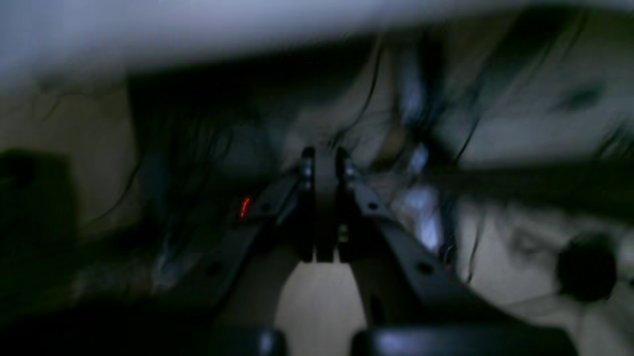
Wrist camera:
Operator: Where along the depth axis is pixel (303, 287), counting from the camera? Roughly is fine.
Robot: ~0.54 m
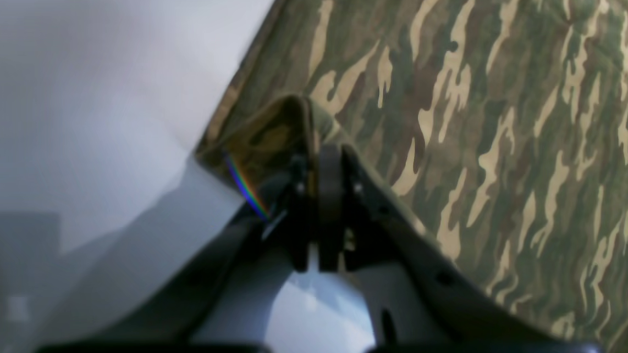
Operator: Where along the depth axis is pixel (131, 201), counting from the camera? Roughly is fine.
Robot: ~0.17 m
